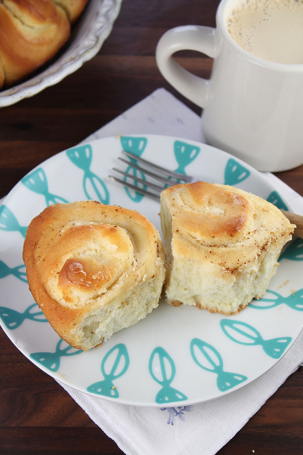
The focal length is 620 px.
Distance of the baked bread roll in dish near column 92, row 269 relative to the metal fork near column 150, row 172? Tell me briefly.
Answer: Somewhere around 121 mm.
The point at column 66, row 160 or the baked bread roll in dish near column 92, row 269, which one's closer? Tell me briefly.
Answer: Closer: the baked bread roll in dish near column 92, row 269
From the camera's point of view, is the mug handle near column 176, row 71 more than 1000 mm away?
Answer: No.
How far are the point at column 278, row 382 and the mug handle near column 176, row 71 from each other? Tell me briefly.
Answer: 241 mm or so.
distance from camera to the point at column 5, row 214? Tell me briefly.
Answer: Roughly 445 mm.
Find the depth of the metal fork near column 150, row 172. Tell me briefly.
Answer: 479 mm, roughly.
Can you tell how far the point at column 198, row 281 is from the camera? Tell me briefly.
Answer: I'd say 405 mm.
What's the distance from my viewpoint to the point at column 278, row 382? Tell me briefly.
Answer: I'd say 406 mm.
